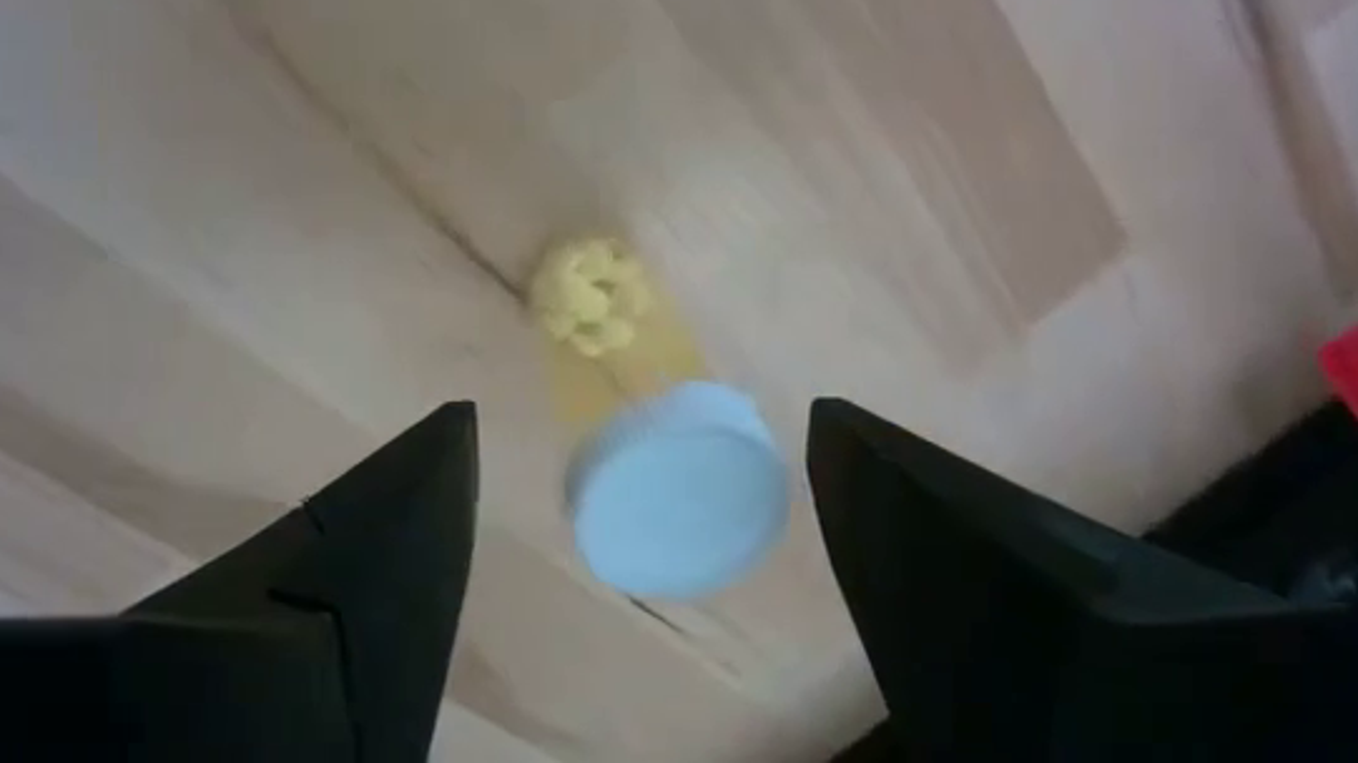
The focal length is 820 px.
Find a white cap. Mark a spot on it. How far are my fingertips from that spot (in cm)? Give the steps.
Where the fingertips would meet: pixel (663, 449), depth ≈ 10.9 cm
White cap: pixel (676, 483), depth ≈ 9.2 cm
Forward = object depth - fingertip depth = 9.2 - 10.9 = -1.7 cm
Right of the fingertips ≈ 0.0 cm
Down from the fingertips ≈ 0.1 cm
Distance = sqrt(forward^2 + right^2 + down^2) = sqrt((-1.7)^2 + 0.0^2 + 0.1^2) = 1.7 cm
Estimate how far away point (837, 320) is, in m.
0.157
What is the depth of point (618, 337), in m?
0.151
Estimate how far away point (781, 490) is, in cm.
9.4
